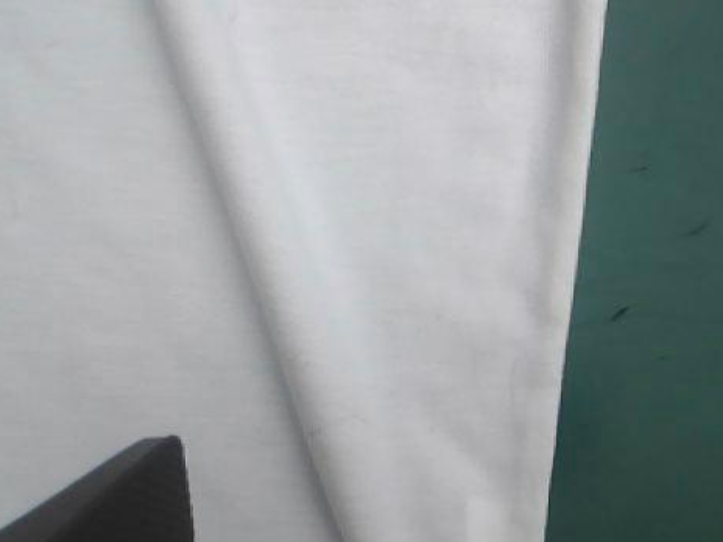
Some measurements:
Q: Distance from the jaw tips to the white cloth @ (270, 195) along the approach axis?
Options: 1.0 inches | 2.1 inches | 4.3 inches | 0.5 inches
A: 4.3 inches
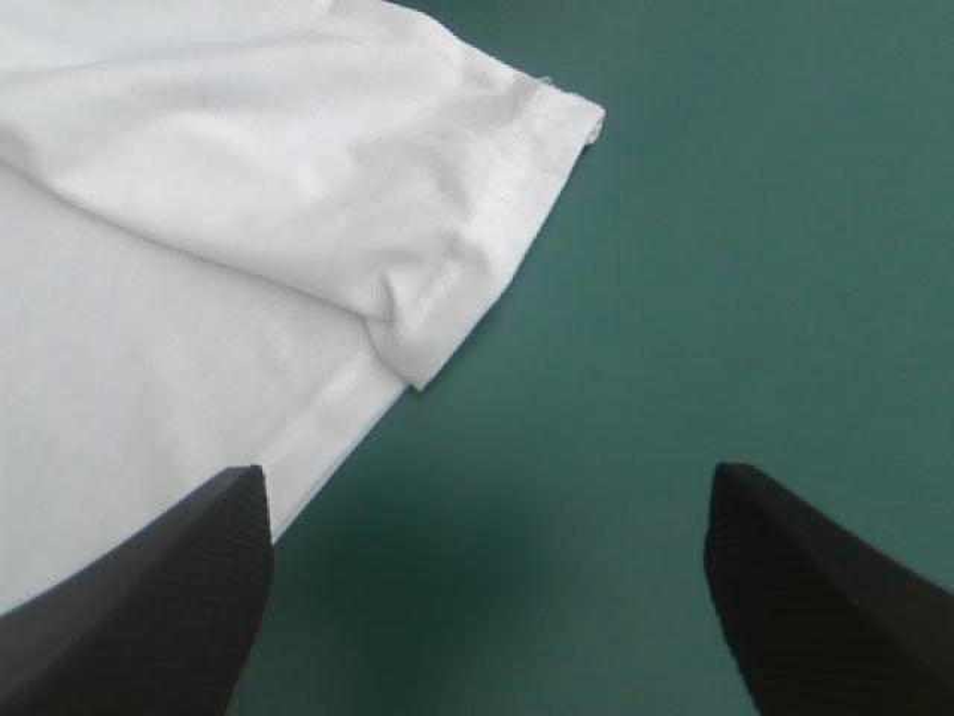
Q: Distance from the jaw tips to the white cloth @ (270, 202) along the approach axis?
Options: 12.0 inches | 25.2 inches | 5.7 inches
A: 5.7 inches
